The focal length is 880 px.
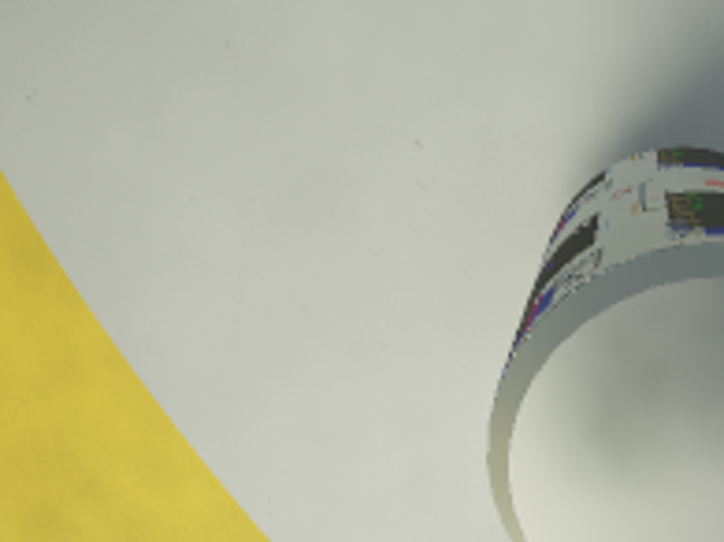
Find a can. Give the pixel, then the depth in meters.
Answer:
(707, 395), 0.120 meters

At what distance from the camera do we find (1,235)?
0.936 ft

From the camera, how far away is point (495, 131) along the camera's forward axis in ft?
0.750

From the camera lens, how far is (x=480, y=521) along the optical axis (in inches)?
10.34

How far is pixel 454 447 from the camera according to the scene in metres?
0.258
